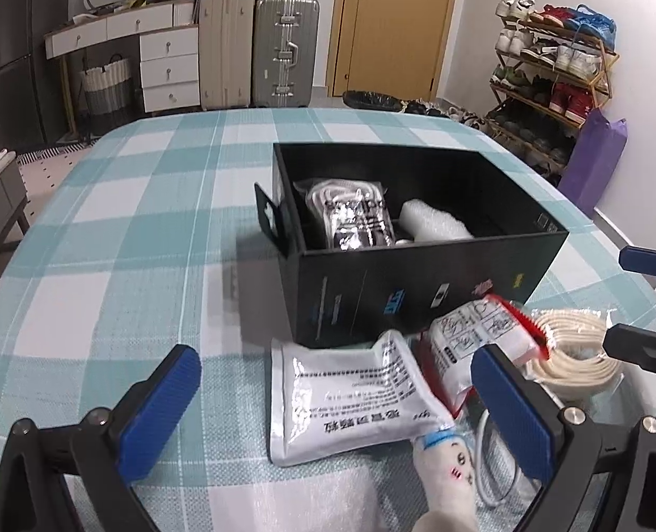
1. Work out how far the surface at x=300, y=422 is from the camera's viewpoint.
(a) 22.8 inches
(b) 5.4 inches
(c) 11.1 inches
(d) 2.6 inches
b
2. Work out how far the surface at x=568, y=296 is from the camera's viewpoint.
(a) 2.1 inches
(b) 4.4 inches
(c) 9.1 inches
c
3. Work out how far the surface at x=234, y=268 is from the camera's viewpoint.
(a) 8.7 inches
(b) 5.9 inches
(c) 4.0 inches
a
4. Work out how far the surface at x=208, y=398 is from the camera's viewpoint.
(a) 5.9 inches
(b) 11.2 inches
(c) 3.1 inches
a
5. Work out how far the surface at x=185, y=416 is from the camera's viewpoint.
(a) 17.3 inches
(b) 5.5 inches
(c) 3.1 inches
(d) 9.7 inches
b
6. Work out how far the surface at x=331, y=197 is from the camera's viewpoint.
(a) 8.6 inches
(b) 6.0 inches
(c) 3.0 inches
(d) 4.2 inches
a
